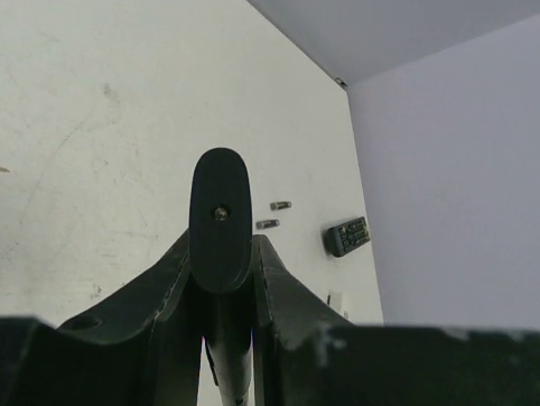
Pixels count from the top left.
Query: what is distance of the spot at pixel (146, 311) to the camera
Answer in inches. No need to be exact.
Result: 3 inches
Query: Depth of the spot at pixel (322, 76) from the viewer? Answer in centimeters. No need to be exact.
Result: 85 centimeters
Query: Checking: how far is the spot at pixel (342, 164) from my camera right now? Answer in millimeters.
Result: 834 millimeters
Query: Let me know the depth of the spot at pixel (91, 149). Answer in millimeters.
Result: 350 millimeters
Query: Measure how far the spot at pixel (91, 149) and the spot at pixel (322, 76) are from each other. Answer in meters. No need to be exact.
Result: 0.59 meters
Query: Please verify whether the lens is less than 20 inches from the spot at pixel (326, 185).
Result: no
